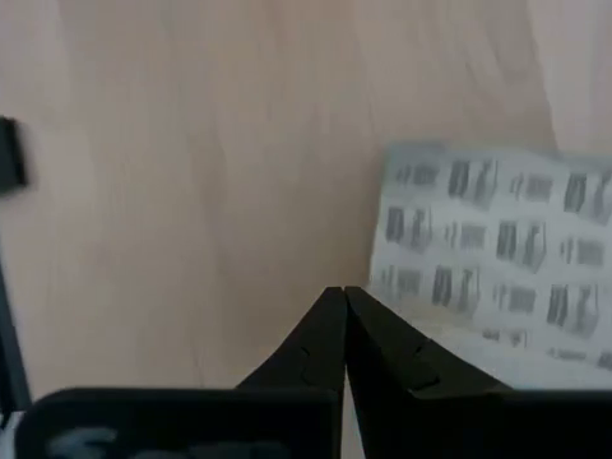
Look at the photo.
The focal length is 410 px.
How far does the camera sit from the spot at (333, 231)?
Approximately 12.8 centimetres
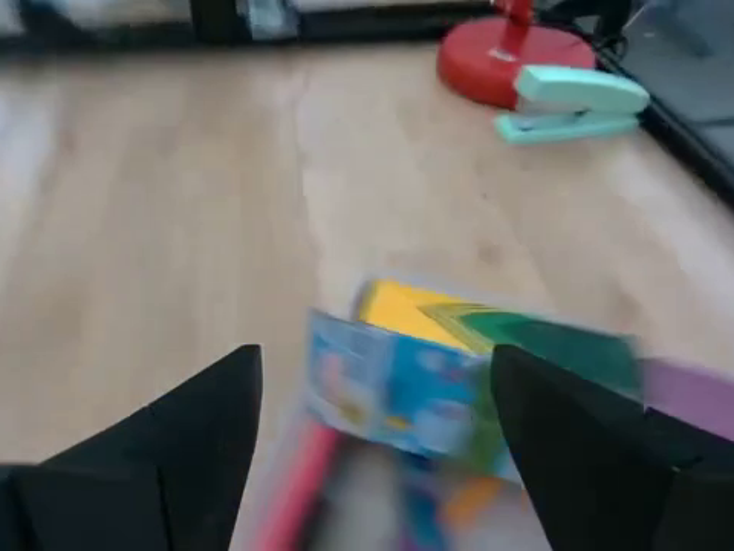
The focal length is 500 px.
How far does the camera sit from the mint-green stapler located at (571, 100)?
Approximately 40.4 centimetres
